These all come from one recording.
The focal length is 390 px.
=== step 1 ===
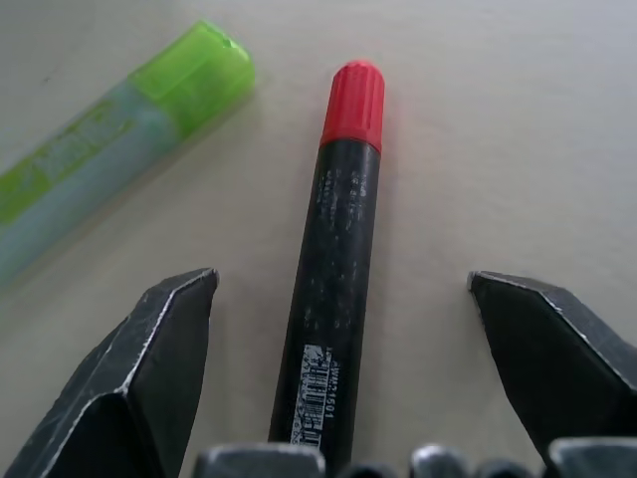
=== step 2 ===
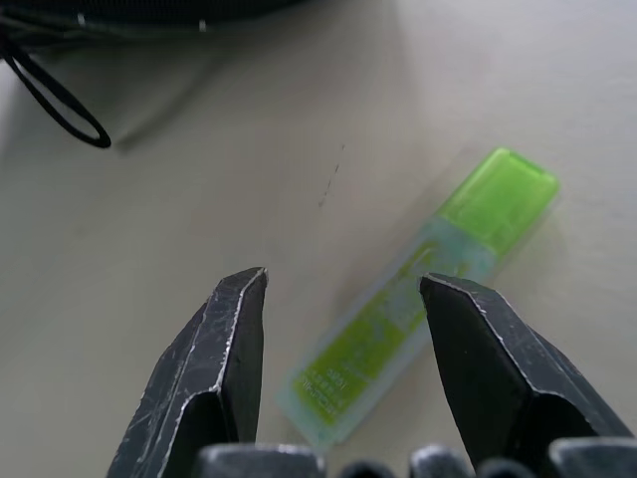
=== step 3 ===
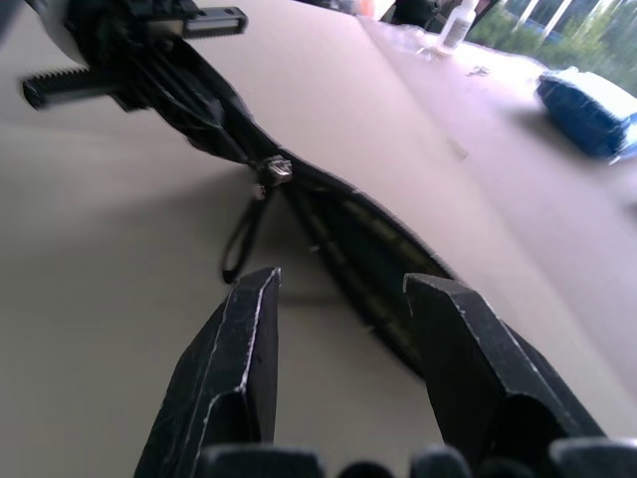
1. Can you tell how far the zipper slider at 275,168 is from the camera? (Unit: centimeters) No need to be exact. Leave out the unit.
17
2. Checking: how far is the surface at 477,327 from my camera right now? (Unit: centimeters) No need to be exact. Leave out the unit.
7
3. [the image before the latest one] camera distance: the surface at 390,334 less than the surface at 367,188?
Yes
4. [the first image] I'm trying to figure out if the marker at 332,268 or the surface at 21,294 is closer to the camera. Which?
marker at 332,268
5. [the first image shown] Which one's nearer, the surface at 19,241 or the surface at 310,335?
surface at 310,335
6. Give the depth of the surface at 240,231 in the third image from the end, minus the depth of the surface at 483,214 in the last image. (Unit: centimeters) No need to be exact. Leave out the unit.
-22
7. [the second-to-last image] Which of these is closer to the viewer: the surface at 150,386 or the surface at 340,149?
surface at 150,386
